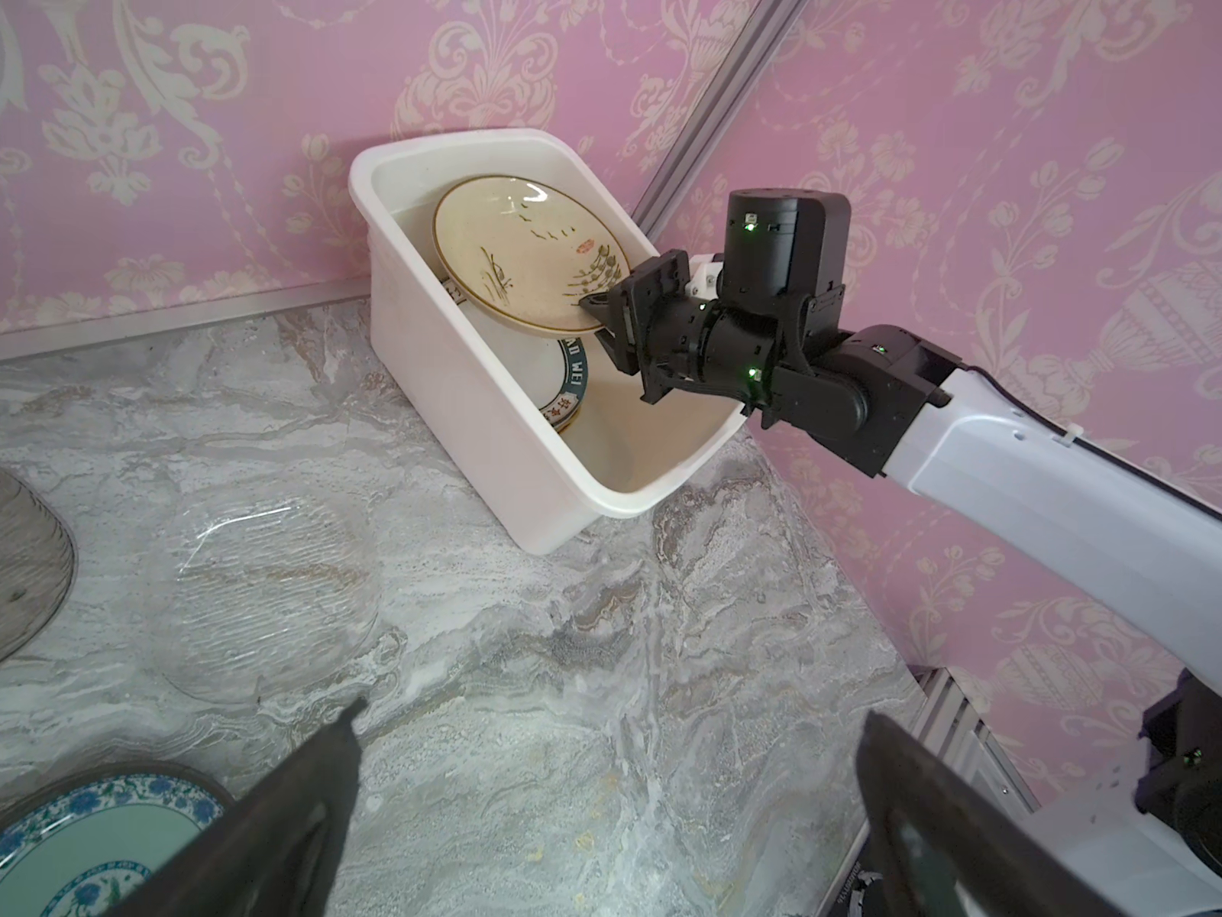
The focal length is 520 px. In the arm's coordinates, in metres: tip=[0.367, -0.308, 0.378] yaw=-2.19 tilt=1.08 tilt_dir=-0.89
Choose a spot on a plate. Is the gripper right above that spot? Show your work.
Plate: pixel (530, 253)
Spot straight below the gripper: (379, 779)
Error right in the picture ≈ 0.035 m
Error up in the picture ≈ 0.382 m
Picture right, in the arm's axes = (cos(yaw), sin(yaw)) = (cos(-2.19), sin(-2.19)) = (-0.580, -0.814)
Picture up, in the arm's axes = (-sin(yaw), cos(yaw)) = (0.814, -0.580)
Move = error right × picture right + error up × picture up = 0.035 × (-0.580, -0.814) + 0.382 × (0.814, -0.580) = (0.291, -0.250) m
New position = tip + move = (0.367, -0.308) + (0.291, -0.250) = (0.658, -0.558) m
Length of the move = √(0.291² + (-0.250)²) = 0.384 m
Lined up (within 0.02 m)? 0.384 ≥ 0.02, so no
